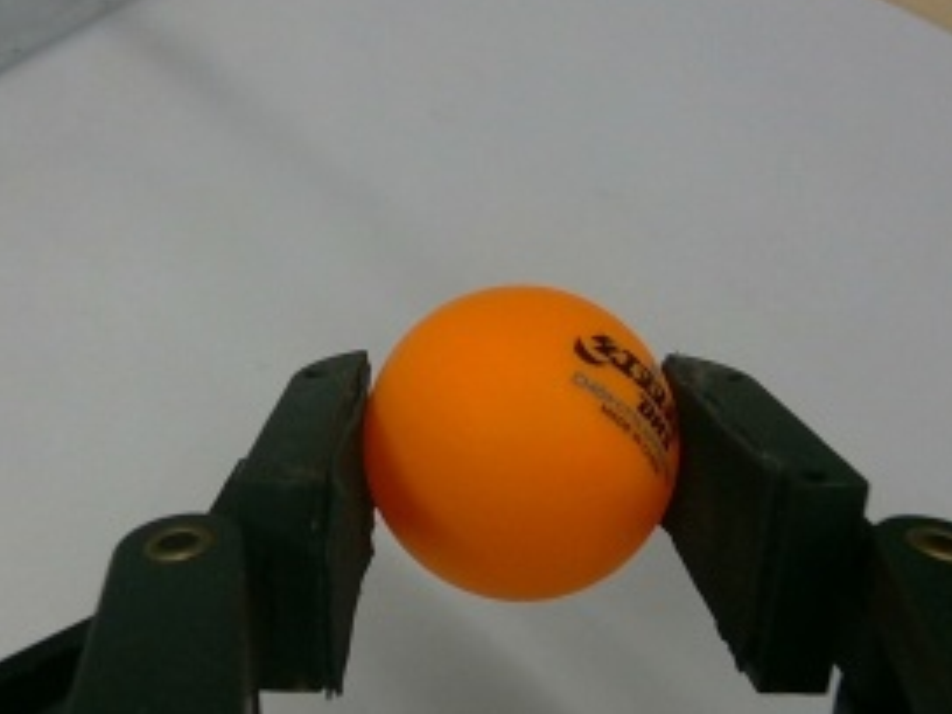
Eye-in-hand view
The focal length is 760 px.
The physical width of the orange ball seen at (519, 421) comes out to 35 mm.
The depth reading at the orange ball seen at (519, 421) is 77 mm.
